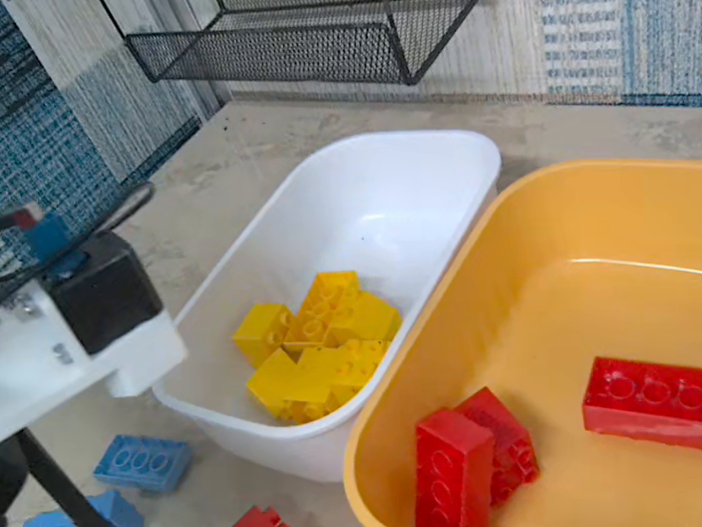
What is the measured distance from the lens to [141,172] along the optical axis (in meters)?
0.845

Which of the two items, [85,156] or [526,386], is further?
[85,156]

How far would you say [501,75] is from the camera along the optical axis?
63.4 centimetres

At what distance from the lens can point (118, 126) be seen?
2.684 feet

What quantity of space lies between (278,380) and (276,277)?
0.330 ft

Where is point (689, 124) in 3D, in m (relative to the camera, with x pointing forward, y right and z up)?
(0.500, 0.247, 0.090)

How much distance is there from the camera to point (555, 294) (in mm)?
415

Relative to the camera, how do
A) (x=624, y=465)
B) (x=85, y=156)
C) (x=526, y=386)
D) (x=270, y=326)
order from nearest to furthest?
(x=624, y=465), (x=526, y=386), (x=270, y=326), (x=85, y=156)

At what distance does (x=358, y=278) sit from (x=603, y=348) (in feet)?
0.634

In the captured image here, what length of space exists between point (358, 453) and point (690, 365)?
0.608ft

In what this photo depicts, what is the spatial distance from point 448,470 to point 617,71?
388 mm

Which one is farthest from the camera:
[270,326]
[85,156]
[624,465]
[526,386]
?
[85,156]

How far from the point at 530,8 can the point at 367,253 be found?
0.237 meters

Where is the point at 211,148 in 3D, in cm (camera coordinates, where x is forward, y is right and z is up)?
(76.8, -15.0, 11.0)

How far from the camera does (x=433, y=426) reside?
1.046ft

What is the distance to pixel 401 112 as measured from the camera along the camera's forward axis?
0.671 meters

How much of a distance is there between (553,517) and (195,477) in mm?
228

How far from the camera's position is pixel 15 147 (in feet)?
2.405

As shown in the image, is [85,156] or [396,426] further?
[85,156]

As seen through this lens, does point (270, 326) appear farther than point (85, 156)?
No

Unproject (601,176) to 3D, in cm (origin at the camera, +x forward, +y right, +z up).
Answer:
(39.4, 14.5, 4.4)

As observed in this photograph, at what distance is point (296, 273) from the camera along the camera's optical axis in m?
0.508

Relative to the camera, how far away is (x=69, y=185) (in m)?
0.779
